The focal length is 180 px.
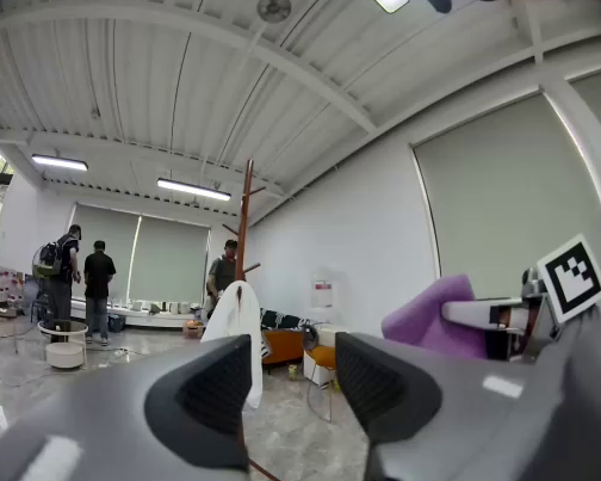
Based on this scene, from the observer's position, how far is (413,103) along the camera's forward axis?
1342 millimetres

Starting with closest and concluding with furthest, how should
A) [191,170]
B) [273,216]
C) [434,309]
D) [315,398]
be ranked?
[434,309] < [315,398] < [191,170] < [273,216]

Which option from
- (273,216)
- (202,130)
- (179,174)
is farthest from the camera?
(273,216)

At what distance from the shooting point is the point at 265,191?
9.650 ft

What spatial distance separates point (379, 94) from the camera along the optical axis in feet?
4.71

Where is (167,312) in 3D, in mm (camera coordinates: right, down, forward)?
(-2856, 1524, 3152)

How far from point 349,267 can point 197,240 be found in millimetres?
3556

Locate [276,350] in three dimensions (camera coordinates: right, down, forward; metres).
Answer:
(-0.295, 1.345, 1.970)

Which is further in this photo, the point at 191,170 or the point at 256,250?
the point at 256,250

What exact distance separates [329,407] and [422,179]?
7.520 feet

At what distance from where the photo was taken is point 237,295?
640 millimetres

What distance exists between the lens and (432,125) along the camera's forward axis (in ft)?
4.71

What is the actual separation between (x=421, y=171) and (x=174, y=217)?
4.55 meters

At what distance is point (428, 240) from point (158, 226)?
4748mm

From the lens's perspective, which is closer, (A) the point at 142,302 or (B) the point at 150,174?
(B) the point at 150,174

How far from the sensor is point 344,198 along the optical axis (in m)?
2.24

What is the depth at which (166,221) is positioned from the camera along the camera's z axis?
350.7cm

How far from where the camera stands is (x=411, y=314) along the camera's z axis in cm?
21.3

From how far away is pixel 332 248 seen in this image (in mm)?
2268

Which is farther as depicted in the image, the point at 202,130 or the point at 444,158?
the point at 202,130

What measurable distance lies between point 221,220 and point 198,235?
68.0 cm

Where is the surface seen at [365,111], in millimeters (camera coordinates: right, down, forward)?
(677, -1342, 1601)

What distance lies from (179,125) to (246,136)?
2.748 feet
